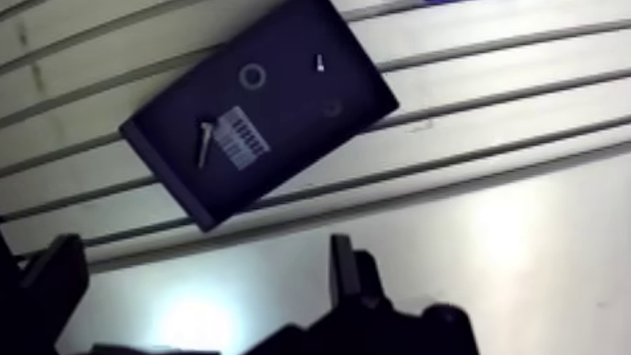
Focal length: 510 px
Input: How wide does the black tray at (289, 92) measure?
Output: Best guess: 12.5 cm.
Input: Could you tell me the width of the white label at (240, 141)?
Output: 5.0 cm wide.
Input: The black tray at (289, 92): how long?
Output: That's around 20.6 cm.
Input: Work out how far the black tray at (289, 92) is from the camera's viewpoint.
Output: Roughly 43.3 cm from the viewpoint.
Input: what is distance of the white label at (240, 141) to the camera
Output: Depth: 45.0 cm.
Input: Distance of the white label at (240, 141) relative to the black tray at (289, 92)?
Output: Around 6.2 cm.
